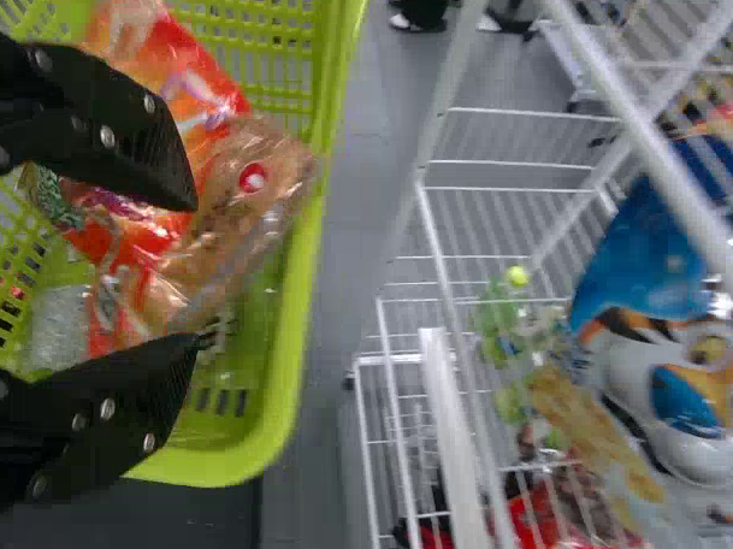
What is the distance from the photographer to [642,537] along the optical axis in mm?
387

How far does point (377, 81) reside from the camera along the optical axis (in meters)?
1.852

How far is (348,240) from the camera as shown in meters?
1.409

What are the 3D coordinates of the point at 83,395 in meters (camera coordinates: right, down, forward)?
(-0.073, 0.031, 0.121)

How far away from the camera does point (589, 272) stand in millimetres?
393

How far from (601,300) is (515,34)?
2274 millimetres

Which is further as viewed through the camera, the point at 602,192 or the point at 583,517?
the point at 602,192

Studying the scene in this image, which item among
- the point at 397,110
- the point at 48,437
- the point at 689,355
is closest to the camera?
the point at 48,437

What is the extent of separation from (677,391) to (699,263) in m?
0.091

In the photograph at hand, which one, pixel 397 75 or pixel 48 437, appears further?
pixel 397 75

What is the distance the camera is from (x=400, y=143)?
1672 millimetres

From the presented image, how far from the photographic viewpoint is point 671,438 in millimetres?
328

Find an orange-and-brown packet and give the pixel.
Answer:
(234,189)

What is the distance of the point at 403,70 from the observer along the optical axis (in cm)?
192.0

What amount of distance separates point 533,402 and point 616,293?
14.0 centimetres

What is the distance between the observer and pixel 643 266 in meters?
0.341

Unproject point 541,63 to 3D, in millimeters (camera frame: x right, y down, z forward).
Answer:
(787, -957, 2123)

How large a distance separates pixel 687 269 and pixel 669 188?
0.137 m
